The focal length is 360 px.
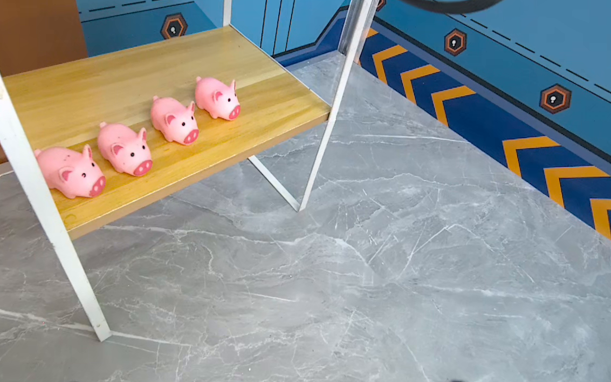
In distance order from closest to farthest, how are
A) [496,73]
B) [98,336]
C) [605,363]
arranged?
[98,336] < [605,363] < [496,73]

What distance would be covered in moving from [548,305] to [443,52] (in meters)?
0.477

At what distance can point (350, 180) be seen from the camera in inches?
22.90

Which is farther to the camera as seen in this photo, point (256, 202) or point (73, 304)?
point (256, 202)

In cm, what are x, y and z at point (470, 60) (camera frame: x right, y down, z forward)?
(31.0, -23.3, 73.9)

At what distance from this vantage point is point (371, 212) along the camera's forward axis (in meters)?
0.547

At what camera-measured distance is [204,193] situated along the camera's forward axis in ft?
1.626

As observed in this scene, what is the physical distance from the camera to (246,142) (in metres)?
0.337

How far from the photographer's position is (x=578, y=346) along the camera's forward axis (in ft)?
1.592

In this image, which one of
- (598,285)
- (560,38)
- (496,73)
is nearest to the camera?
(598,285)

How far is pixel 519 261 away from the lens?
0.553 m

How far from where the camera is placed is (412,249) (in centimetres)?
52.1

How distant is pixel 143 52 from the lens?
393mm

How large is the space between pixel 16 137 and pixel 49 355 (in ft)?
0.827

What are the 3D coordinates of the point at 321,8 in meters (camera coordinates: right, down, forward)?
(0.028, -0.357, 0.773)

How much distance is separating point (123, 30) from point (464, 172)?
583 millimetres

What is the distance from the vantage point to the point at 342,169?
595mm

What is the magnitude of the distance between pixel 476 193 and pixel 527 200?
9.0cm

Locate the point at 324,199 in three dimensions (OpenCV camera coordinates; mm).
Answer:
(24, 12, 542)

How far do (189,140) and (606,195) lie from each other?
0.704 meters

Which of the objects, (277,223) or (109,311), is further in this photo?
(277,223)

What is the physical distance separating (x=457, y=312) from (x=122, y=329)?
1.294ft

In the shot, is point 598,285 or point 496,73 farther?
point 496,73
